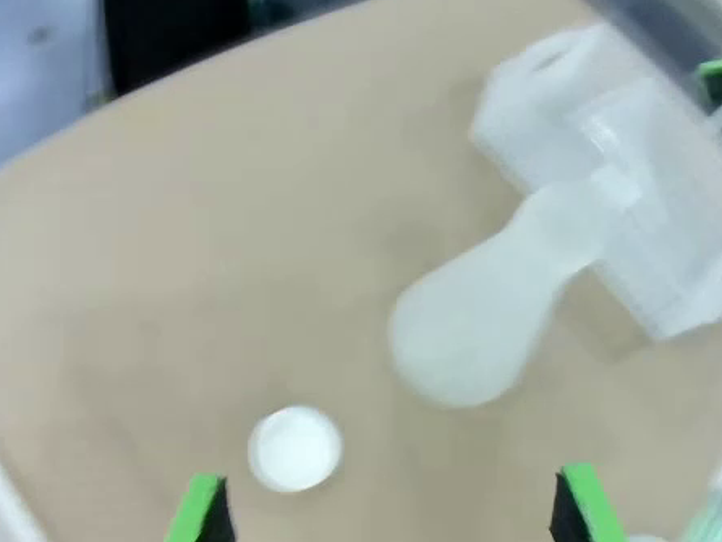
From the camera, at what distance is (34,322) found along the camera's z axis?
1.206 ft

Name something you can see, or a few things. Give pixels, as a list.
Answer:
- flask [478,327]

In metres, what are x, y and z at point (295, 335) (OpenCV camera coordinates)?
(-0.046, 0.045, 0.410)

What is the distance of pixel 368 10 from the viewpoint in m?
0.609

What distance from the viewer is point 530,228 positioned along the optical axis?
29.9 cm

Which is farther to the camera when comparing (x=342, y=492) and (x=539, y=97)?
(x=539, y=97)

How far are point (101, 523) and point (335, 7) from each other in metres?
1.271

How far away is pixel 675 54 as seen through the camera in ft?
7.999

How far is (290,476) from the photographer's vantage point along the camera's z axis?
1.166 feet

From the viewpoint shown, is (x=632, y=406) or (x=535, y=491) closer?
(x=535, y=491)

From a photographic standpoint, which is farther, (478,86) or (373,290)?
(478,86)

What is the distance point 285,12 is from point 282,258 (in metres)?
1.036

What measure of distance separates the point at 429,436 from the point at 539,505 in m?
0.099

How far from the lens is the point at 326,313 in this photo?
424 millimetres

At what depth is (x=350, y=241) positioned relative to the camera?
457mm

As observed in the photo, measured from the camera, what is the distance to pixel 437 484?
381 mm

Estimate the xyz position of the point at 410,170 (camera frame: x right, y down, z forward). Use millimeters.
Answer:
(42, -88, 506)

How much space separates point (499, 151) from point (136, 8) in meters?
0.693
